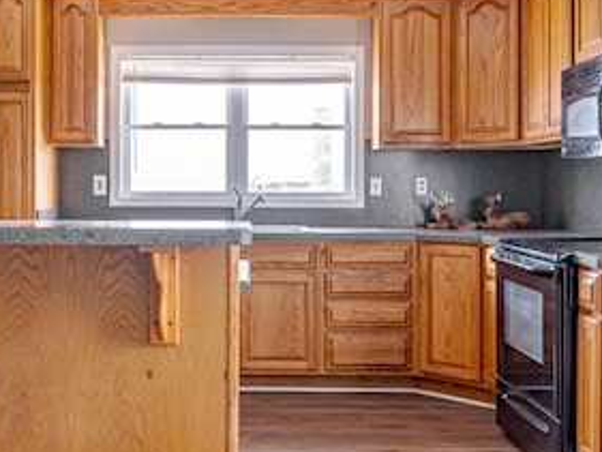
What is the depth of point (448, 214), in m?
4.723
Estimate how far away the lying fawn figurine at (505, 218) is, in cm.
450.8
